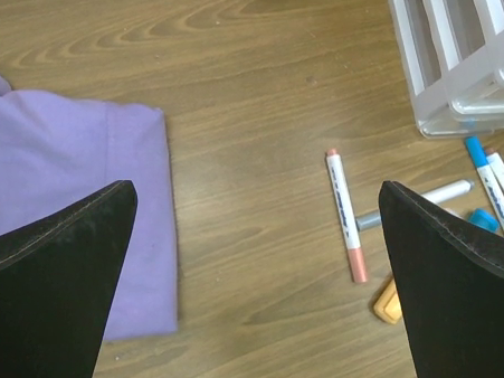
Prompt: Which direction, right or left, would a camera pan that heads toward the white pen at (501, 207)?
Response: right

Prompt: If someone meant to list the white pen at (501, 207) and the orange-pink marker at (334, 166) from right to left but mistakenly went left to right, which would they name first, the orange-pink marker at (334, 166) or the white pen at (501, 207)?
Response: the orange-pink marker

